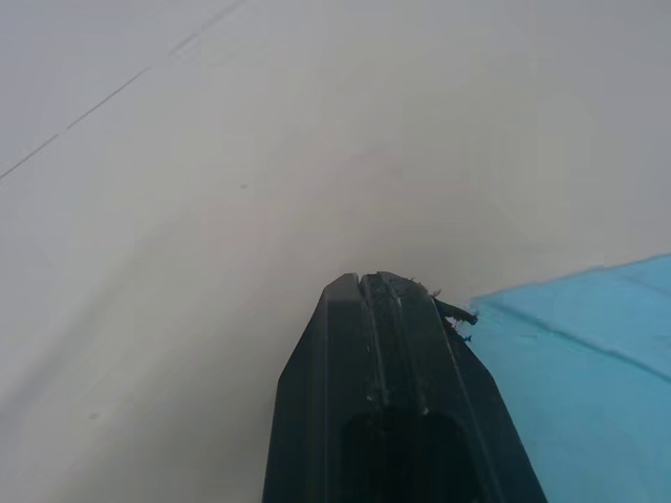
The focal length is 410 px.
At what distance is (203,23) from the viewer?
7.62 inches

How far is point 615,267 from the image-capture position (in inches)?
4.13

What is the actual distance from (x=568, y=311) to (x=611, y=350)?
12 millimetres

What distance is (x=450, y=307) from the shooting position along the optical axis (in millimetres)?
98

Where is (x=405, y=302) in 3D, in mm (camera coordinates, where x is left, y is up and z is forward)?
(-12, -9, 71)

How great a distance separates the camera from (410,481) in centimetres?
5.6

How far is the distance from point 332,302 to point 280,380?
1.6cm

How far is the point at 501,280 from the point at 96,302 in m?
0.108

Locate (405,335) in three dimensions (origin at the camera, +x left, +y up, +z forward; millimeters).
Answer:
(-11, -13, 65)

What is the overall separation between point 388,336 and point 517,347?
0.046 m

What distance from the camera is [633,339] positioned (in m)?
0.096

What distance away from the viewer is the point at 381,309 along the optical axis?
0.069 meters

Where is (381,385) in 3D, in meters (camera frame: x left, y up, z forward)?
(-0.006, -0.019, 0.059)

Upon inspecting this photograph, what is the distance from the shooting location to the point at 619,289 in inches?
4.01

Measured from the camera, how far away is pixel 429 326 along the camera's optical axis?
0.066 metres

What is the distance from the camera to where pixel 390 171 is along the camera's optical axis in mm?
128

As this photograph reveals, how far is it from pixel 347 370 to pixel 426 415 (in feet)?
0.041
